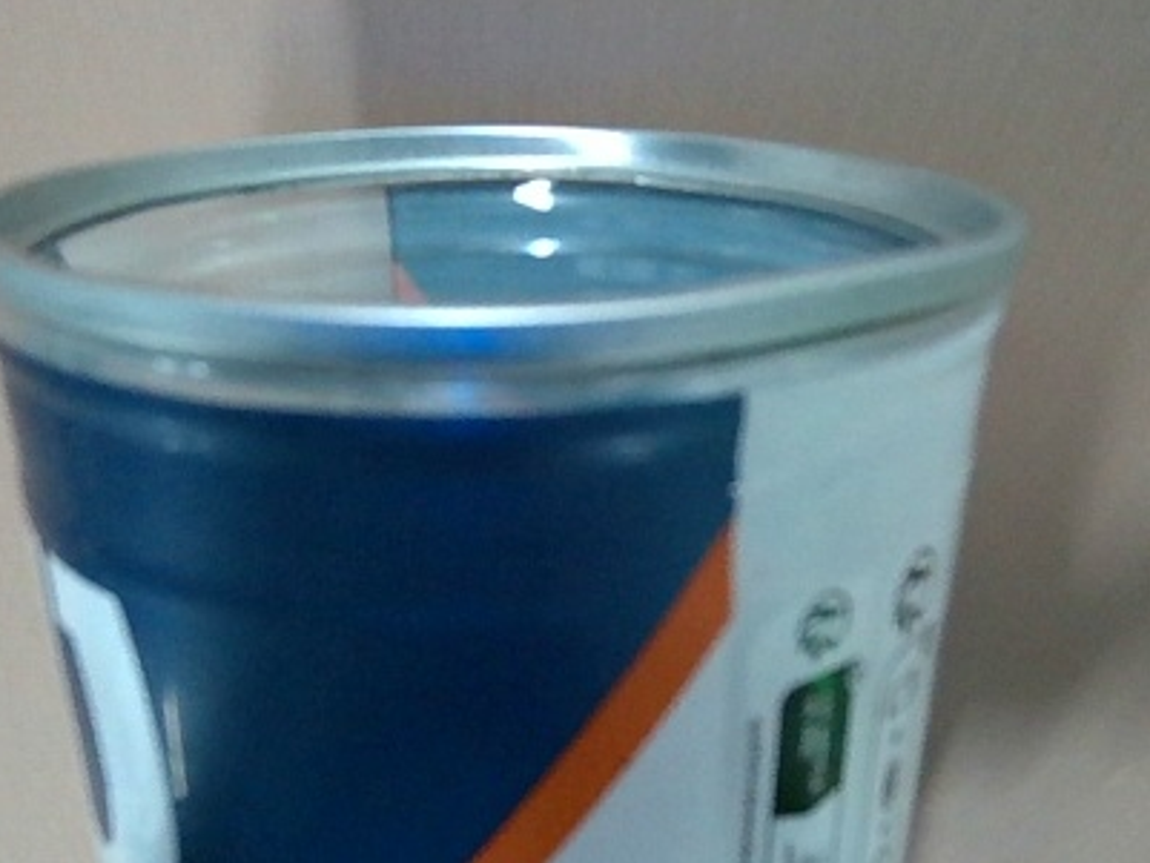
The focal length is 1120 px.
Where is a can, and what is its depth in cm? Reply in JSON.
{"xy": [500, 480], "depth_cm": 6.2}
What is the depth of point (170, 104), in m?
0.134
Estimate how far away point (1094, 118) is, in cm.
11.9
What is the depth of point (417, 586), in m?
0.064
